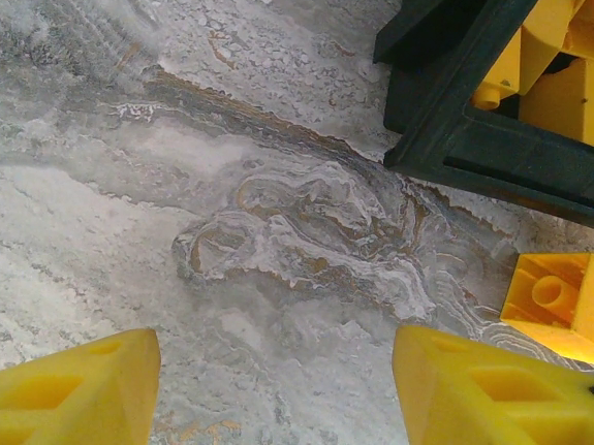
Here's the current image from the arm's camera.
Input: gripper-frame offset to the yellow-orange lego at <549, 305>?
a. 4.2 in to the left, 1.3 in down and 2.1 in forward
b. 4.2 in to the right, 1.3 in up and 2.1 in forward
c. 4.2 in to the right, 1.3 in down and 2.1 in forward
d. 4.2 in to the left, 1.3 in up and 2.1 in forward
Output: c.
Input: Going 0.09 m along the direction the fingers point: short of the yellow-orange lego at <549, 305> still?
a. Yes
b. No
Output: b.
